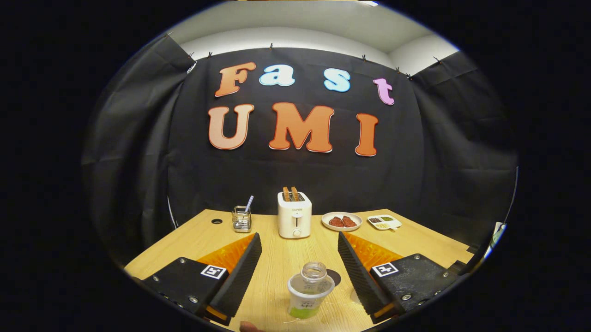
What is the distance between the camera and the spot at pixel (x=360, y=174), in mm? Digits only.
846
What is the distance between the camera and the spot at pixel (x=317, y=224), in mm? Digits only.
614
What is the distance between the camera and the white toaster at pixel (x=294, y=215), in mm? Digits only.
468
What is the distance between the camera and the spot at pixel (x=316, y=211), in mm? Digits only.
820
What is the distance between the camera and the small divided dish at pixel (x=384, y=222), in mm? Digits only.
592
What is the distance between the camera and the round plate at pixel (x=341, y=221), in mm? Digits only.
623
